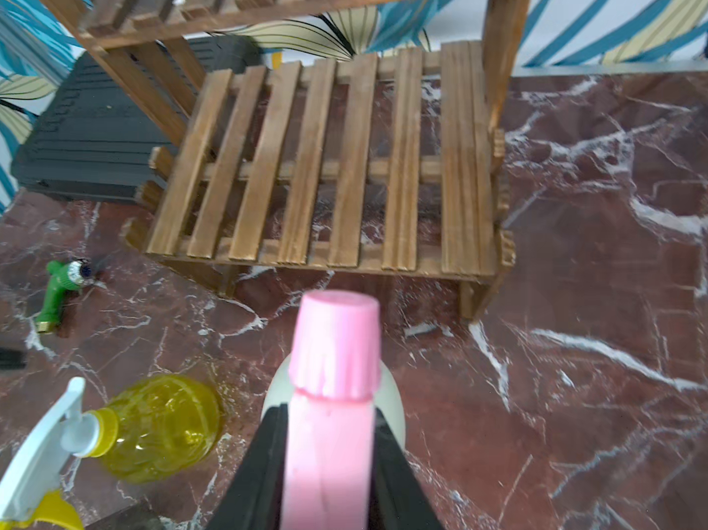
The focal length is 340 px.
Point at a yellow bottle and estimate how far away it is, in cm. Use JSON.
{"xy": [166, 410], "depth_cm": 31.8}
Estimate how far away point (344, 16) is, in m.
0.491
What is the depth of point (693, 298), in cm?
31.3
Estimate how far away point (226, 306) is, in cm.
43.0
